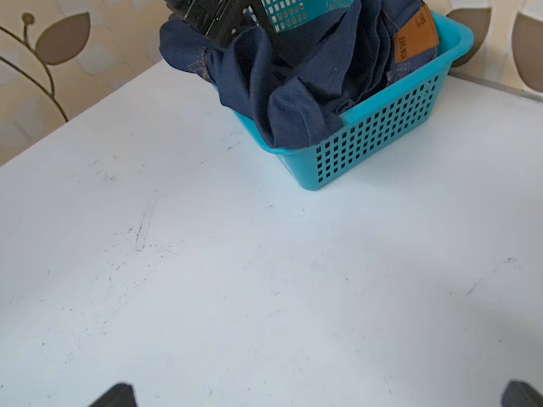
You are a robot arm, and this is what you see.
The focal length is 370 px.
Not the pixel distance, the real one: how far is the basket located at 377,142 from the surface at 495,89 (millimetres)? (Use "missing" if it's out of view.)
192 millimetres
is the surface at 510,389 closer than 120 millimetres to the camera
yep
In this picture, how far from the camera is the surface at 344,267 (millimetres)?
366 millimetres
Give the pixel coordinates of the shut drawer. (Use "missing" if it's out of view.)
missing
